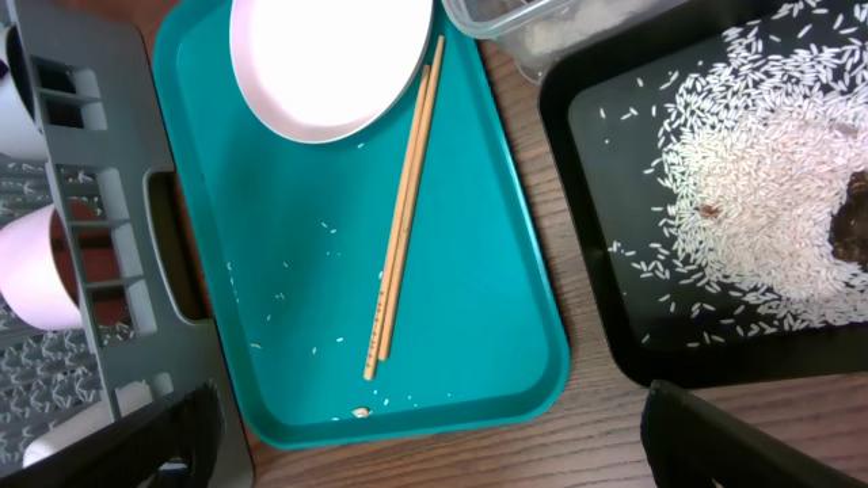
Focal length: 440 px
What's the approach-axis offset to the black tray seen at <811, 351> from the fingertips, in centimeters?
I'd say 11.1 centimeters.
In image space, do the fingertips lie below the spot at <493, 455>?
No.
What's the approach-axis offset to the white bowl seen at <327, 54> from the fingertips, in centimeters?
I'd say 30.5 centimeters.
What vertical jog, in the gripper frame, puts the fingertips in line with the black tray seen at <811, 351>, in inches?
The up/down offset of the black tray seen at <811, 351> from the tool axis, in the tool frame, is 2.9 inches down.
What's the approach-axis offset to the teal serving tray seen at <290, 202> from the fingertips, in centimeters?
I'd say 28.1 centimeters.
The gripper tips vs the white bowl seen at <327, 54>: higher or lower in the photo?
The gripper tips are lower in the photo.
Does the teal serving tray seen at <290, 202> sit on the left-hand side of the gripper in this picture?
Yes
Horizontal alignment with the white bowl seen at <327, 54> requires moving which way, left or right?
Easy: left.
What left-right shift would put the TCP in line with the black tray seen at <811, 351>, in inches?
Estimate: 7.7 inches to the right.
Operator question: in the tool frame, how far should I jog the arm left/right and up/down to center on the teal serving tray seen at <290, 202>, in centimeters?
The gripper should go 12.1 centimeters to the left and 5.4 centimeters down.
